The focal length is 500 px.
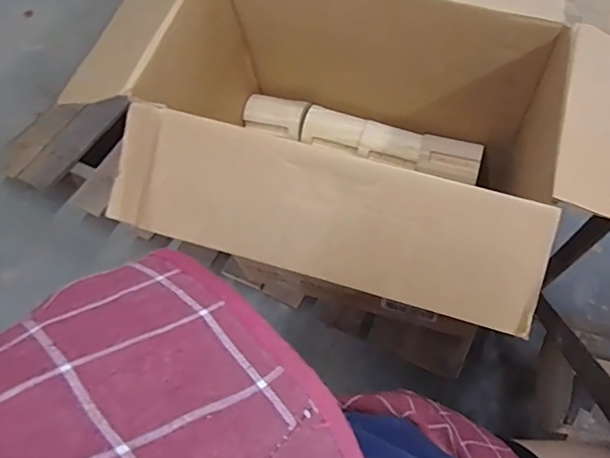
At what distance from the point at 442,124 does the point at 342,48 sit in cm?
20.4

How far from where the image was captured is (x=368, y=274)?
498 mm

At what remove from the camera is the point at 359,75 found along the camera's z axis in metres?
0.79

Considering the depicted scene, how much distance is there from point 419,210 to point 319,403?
35.2 centimetres

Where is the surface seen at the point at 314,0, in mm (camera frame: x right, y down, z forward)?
(15, -325, 690)

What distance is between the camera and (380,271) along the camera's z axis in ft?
1.63

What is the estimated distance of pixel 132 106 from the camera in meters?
0.55

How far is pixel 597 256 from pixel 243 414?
1.12 m

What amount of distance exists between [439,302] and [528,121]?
36.8cm

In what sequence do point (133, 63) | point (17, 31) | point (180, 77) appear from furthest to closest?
1. point (17, 31)
2. point (180, 77)
3. point (133, 63)

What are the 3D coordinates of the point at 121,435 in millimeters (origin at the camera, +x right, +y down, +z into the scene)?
(-42, 49, 134)

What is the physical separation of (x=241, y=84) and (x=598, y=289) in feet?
2.85

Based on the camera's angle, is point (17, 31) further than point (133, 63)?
Yes

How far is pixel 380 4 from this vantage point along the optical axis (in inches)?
24.41

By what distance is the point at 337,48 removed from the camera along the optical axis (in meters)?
0.76

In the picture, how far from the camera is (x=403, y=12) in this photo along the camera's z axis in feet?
2.01

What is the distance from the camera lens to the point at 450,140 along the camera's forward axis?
0.79 meters

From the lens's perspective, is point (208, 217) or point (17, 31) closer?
point (208, 217)

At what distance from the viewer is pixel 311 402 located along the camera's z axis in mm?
156

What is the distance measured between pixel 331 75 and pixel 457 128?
22.8cm

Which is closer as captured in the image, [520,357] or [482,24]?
[482,24]

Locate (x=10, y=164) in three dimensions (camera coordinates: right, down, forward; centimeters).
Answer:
(-63.8, -15.0, 122.7)

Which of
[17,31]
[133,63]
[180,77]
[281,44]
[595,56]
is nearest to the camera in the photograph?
[595,56]
